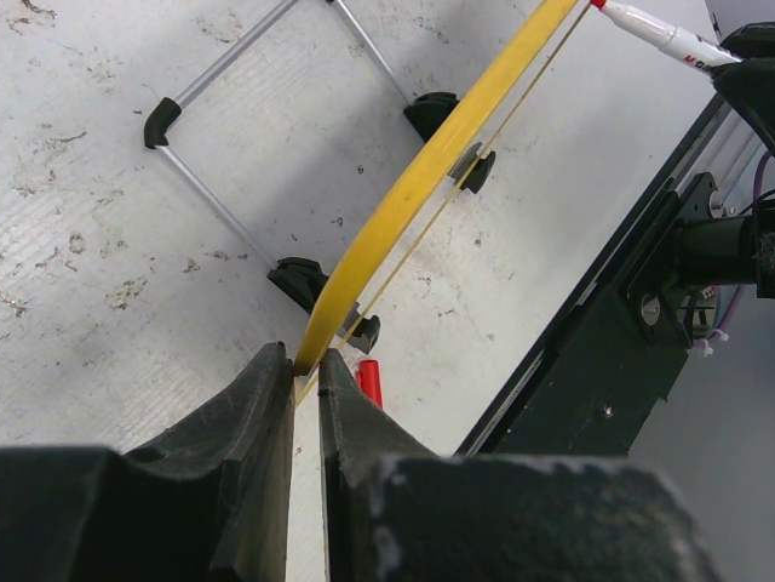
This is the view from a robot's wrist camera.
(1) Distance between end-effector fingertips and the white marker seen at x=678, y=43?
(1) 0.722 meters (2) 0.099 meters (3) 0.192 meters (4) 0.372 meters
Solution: 3
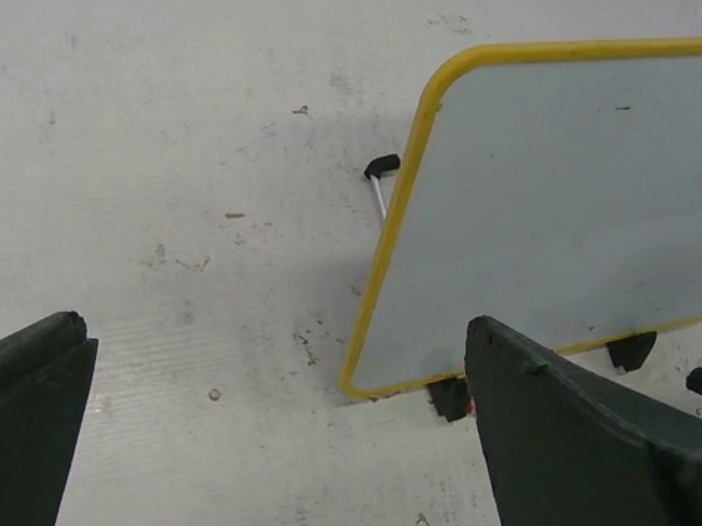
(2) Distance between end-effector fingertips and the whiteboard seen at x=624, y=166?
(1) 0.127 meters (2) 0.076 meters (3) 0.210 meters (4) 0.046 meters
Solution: 3
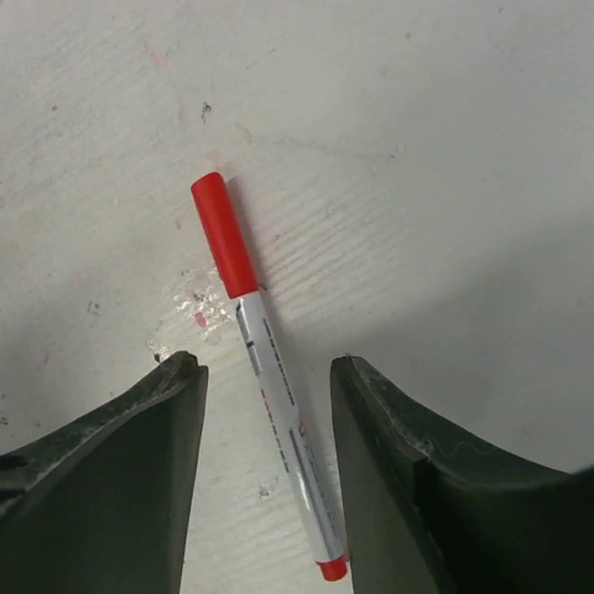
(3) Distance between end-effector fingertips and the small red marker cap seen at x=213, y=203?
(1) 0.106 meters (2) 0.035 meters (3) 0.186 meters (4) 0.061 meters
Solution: 4
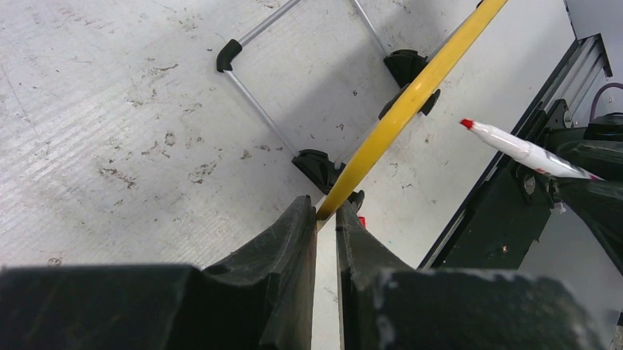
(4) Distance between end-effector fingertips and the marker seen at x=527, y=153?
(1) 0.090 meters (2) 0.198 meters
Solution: 1
